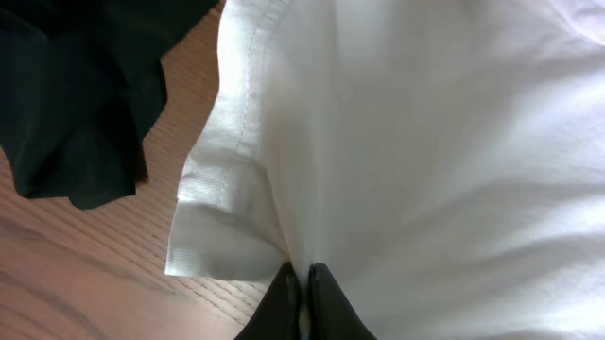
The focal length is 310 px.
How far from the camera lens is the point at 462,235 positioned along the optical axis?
0.571 feet

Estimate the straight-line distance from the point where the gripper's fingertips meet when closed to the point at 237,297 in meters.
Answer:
0.14

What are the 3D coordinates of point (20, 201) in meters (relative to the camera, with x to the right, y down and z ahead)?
(-0.199, 0.022, 0.212)

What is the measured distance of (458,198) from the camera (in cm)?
17.3

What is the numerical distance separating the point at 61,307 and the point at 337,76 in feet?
0.84

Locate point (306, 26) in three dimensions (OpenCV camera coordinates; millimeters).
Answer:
(1, -75, 159)

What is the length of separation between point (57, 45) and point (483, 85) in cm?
23.0

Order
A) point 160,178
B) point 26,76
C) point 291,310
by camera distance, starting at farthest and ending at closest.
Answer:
point 160,178, point 26,76, point 291,310

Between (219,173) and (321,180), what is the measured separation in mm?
55

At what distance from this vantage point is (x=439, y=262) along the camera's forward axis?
6.88 inches

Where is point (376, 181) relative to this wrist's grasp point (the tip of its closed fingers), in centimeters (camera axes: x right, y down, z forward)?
(4.1, -2.7, 7.5)

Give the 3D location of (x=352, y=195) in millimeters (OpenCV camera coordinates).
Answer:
(26, 14, 169)

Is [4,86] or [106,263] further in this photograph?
[106,263]

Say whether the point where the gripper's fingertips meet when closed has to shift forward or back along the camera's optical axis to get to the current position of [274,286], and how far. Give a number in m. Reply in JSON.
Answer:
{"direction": "back", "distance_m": 0.020}

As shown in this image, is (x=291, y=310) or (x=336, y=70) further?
(x=336, y=70)

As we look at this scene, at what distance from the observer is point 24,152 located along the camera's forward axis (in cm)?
16.3

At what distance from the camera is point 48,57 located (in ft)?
0.52

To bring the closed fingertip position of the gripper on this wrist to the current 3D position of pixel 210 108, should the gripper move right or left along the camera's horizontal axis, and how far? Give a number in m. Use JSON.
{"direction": "left", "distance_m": 0.060}

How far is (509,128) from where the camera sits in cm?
17.0

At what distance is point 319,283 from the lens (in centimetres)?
7.7

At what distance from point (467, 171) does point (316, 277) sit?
13.0 centimetres

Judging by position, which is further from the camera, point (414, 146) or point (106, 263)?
point (106, 263)

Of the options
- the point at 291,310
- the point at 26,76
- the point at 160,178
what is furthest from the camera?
the point at 160,178

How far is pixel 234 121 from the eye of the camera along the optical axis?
0.17 m

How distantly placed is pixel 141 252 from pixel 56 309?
82 millimetres

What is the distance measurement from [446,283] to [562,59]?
0.451ft

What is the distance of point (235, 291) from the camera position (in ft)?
0.72
